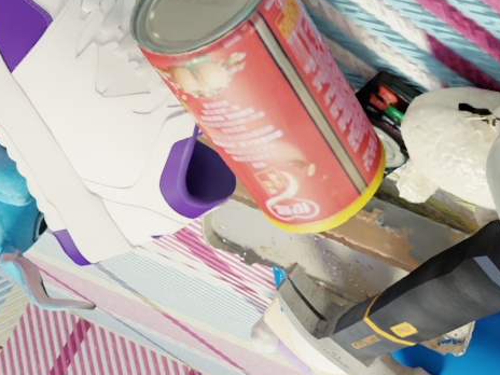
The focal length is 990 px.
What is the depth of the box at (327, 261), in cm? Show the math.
Edges: (204, 214), (471, 338)
Real span ≈ 19.8 cm
Apparent span = √((471 − 204)² + (338 − 214)²) = 294 px
Distance from the camera = focal length × real span ÷ apparent span = 990 × 19.8 ÷ 294 = 66.7 cm
